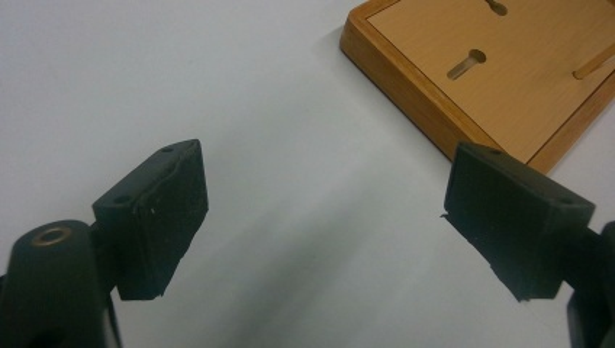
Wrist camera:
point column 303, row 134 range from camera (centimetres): 16
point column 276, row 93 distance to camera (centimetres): 16
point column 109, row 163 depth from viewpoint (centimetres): 13
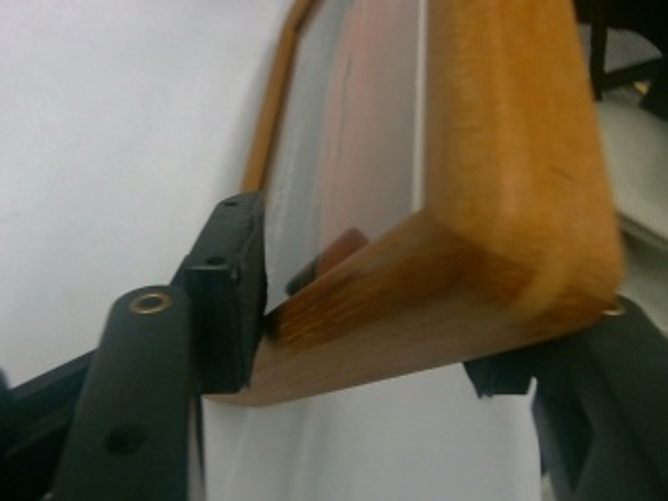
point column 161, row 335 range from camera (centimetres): 7
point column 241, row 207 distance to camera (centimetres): 10
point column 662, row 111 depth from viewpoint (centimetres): 33
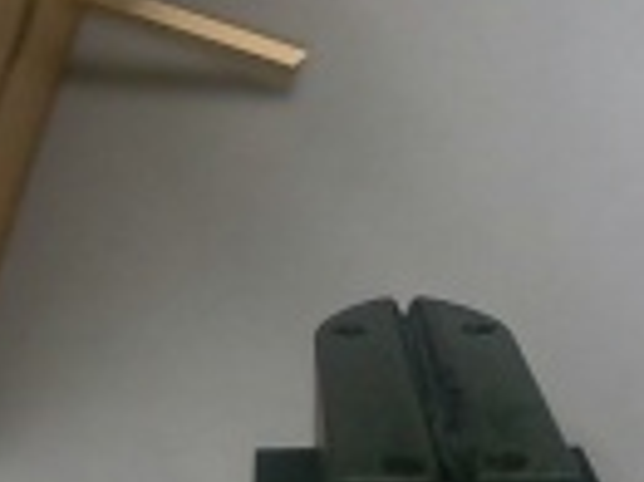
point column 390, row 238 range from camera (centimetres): 18
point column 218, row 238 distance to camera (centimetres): 18
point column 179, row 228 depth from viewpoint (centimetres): 18
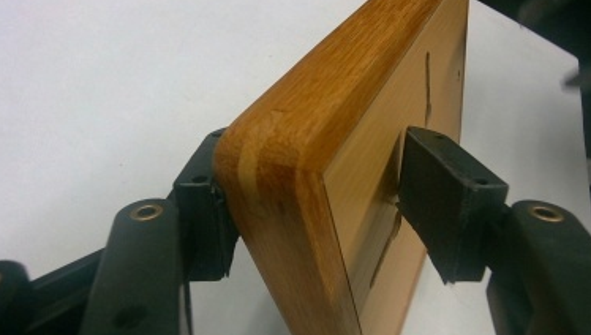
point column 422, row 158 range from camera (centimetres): 9
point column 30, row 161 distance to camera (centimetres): 16
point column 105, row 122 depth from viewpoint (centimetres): 18
